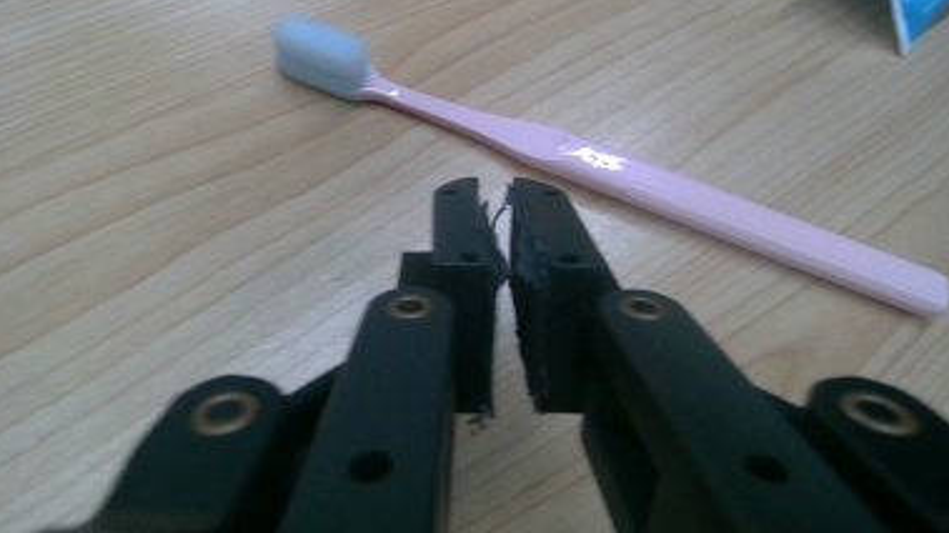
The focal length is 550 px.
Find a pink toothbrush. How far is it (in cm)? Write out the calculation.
Pixel: (632, 176)
Endpoints: (277, 38), (948, 307)
Apparent size = √((948 − 277)² + (307 − 38)²) = 723 px
Physical size ≈ 18.9 cm
Distance = focal length × physical size ÷ apparent size = 550 × 18.9 ÷ 723 = 14.4 cm
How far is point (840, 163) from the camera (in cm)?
16.1
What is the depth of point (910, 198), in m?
0.157
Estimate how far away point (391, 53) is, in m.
0.164
